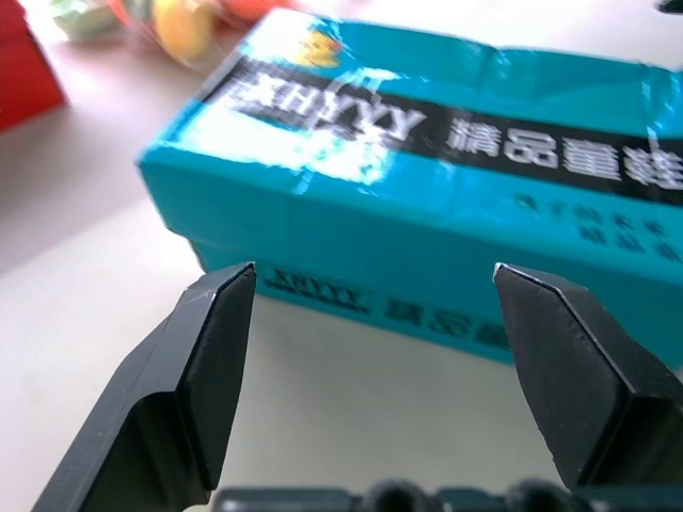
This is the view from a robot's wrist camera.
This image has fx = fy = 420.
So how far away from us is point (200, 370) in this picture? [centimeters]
about 6.5 centimeters
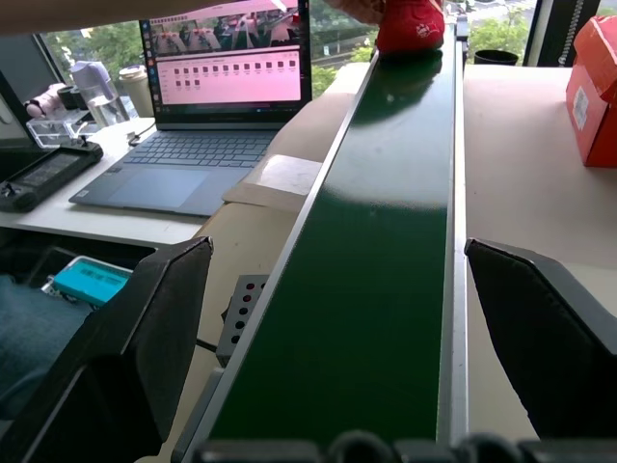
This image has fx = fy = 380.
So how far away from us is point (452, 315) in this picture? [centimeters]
about 15.8 centimeters
